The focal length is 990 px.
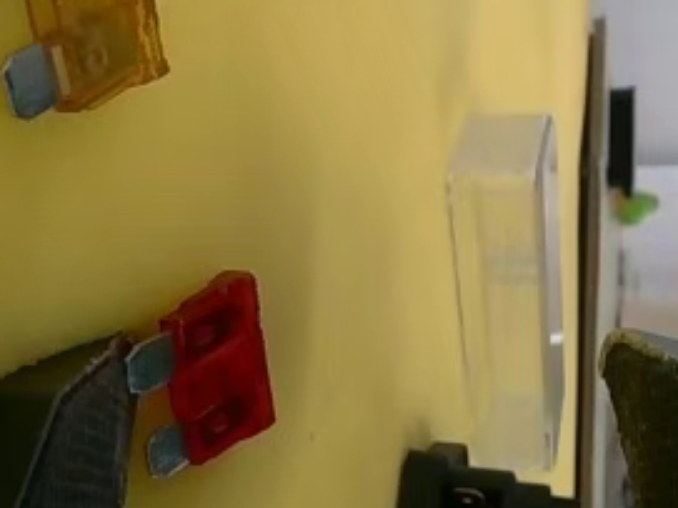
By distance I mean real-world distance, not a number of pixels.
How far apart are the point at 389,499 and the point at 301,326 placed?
0.234 feet

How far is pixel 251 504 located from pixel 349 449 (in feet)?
0.16

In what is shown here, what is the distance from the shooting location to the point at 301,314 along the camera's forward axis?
0.497ft

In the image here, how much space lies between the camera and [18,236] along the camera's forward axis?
8.7 cm

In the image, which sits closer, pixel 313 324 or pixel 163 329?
pixel 163 329

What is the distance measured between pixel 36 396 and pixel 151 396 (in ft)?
0.11

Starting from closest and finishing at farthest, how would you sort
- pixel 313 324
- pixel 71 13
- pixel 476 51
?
pixel 71 13, pixel 313 324, pixel 476 51

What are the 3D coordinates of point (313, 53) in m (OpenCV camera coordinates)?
(-0.004, -0.031, 0.156)

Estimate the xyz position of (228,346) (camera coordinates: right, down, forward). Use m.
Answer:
(-0.012, 0.010, 0.110)

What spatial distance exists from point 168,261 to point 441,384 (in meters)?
0.15

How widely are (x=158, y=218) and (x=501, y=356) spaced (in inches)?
7.37

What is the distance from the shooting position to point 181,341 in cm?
10.6

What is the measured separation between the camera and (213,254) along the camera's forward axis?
0.12 meters

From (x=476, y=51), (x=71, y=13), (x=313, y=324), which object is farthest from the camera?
(x=476, y=51)

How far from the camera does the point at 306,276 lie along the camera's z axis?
15.4 cm

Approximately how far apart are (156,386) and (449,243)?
171 mm

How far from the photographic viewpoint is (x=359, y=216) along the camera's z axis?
18.3 cm

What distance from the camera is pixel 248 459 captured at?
131 mm

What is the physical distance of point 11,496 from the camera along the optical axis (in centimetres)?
6.1

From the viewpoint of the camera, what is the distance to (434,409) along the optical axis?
248mm

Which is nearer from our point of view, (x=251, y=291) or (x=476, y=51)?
(x=251, y=291)

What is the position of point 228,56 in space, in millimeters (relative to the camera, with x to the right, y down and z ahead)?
(-14, -25, 125)

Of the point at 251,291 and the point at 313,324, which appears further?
the point at 313,324
